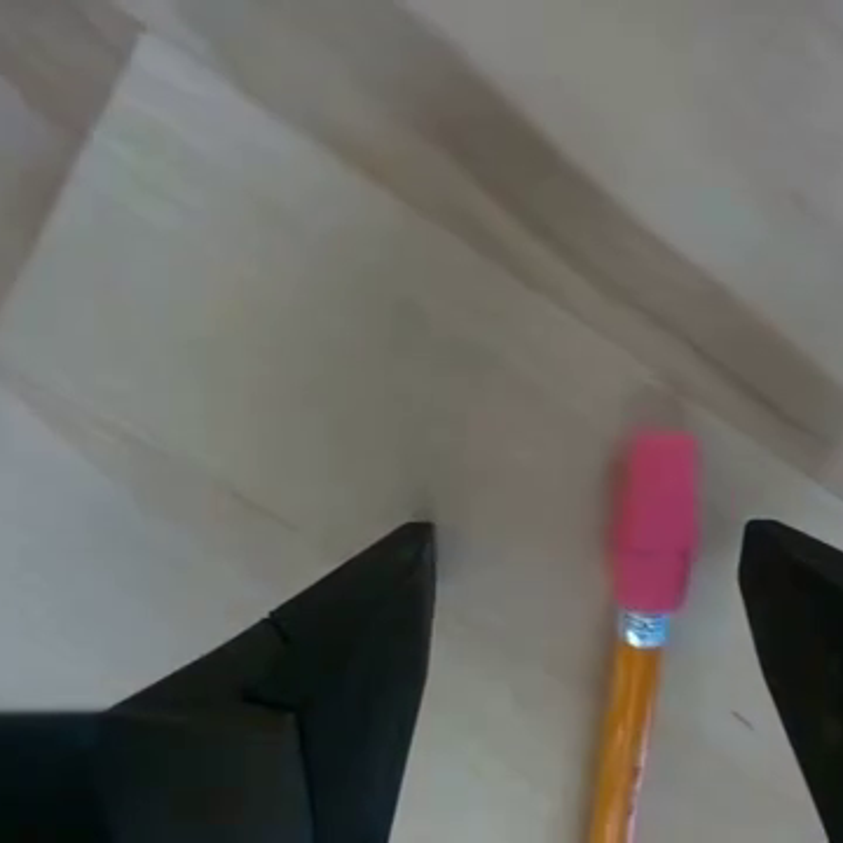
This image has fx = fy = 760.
Q1. Gripper pointing at the orange pencil with under 2.4 cm of offset from its axis?
A1. yep

Q2. So how far away from us is the orange pencil in this picture?
A2. 11.0 cm

